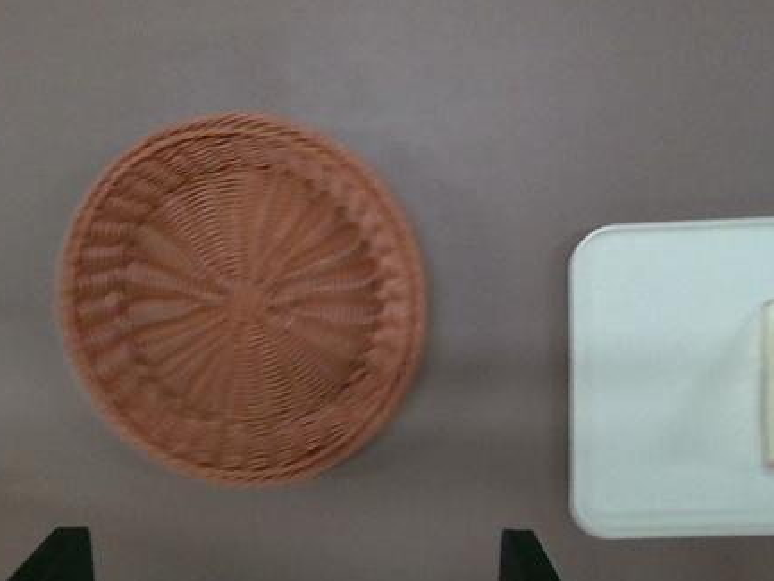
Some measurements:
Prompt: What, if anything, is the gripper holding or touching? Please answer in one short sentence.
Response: The gripper is not holding or touching anything.

Prompt: Where does the basket located at (242, 299) sit laterally compared with the fingertips? Reply in plain English.
Response: The TCP must translate sideways to align with the basket located at (242, 299), by 79 mm to the left.

Prompt: How far away does the basket located at (242, 299) sit from the point where this was shot? Reply in plain English.
Response: The basket located at (242, 299) lies at roughly 583 mm from the camera.

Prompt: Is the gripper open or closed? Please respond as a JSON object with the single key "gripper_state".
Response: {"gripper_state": "open"}

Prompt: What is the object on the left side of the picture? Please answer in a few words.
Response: A round, brown woven basket.

